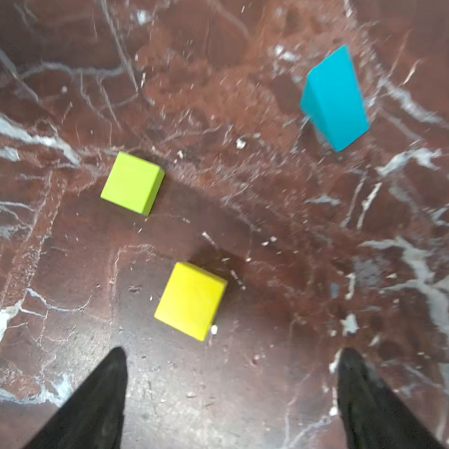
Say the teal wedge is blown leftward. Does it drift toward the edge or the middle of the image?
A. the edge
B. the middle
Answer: B.
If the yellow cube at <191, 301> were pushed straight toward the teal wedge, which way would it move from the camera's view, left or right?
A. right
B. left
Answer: A.
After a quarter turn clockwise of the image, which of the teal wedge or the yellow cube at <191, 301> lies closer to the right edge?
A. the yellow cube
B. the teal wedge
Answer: B.
